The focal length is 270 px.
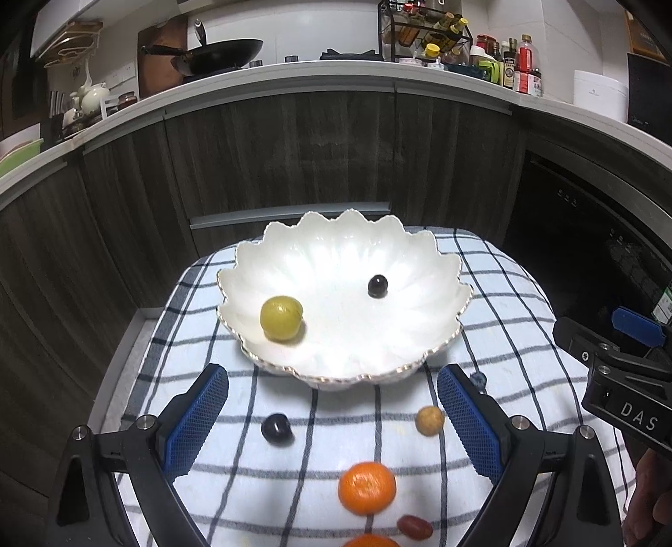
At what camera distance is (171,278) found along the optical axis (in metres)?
0.826

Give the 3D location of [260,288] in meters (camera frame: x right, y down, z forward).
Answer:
(-0.097, 0.018, 0.336)

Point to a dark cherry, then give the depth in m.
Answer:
(377,285), 0.337 m

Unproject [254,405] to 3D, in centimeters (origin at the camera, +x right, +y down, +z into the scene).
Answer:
(-7.9, 12.7, 23.2)

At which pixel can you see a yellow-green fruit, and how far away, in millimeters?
(280,317), 267 millimeters

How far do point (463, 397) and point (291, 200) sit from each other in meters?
0.690

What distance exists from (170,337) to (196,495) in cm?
20.1

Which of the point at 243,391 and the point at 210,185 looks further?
the point at 210,185

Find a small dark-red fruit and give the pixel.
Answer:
[414,526]

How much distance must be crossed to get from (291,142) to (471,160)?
19.39 inches

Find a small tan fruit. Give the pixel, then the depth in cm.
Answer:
(429,421), 19.8 cm

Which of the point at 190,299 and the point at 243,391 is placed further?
the point at 190,299

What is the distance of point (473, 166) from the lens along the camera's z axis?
0.659 metres

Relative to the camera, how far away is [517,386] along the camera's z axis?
22.8 centimetres

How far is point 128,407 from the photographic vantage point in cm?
20.3

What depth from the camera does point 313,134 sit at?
60.1cm

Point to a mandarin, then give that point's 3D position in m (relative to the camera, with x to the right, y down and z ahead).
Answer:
(366, 487), at (0.022, 0.148, 0.144)

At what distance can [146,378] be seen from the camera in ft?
0.782

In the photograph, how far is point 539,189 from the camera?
0.558 metres

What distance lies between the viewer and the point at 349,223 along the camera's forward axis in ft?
1.333

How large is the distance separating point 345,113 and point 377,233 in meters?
0.375

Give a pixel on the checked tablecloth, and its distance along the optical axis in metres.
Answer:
[503, 299], 0.338 metres

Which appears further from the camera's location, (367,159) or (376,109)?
(367,159)
